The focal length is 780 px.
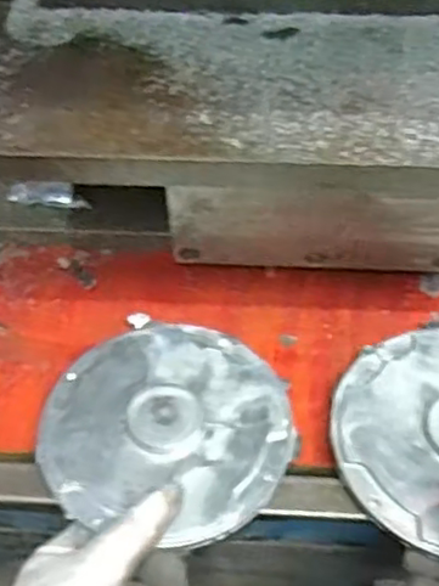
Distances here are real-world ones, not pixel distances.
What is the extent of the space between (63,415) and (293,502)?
137mm

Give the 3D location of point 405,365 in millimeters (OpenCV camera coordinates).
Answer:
(110, 43, 460)

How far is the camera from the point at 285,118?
37.1cm

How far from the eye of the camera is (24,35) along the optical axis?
40.8 cm

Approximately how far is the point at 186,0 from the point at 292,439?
24.1 centimetres

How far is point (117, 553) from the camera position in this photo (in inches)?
14.52

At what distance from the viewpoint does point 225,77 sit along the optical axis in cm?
38.5

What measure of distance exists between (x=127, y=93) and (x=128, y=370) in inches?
6.44

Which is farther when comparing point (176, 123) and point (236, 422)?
point (236, 422)

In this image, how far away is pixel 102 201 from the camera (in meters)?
0.53

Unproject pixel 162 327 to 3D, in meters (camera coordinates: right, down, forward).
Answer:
(-0.036, 0.022, 0.485)

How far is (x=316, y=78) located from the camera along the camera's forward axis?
0.39 meters

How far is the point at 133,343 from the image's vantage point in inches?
18.73

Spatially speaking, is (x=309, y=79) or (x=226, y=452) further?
(x=226, y=452)

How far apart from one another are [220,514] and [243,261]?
16.5 cm

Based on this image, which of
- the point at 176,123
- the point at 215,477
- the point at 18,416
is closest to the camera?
the point at 176,123

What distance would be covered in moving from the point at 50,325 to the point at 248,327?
0.419ft

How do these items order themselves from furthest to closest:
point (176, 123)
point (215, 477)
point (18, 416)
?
point (18, 416)
point (215, 477)
point (176, 123)

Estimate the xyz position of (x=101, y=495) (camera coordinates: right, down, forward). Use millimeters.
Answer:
(-63, 108, 413)

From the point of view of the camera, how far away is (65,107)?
0.38 meters

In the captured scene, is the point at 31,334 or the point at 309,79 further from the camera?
the point at 31,334

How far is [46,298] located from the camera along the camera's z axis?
0.51 m

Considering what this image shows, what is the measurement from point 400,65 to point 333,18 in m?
0.05
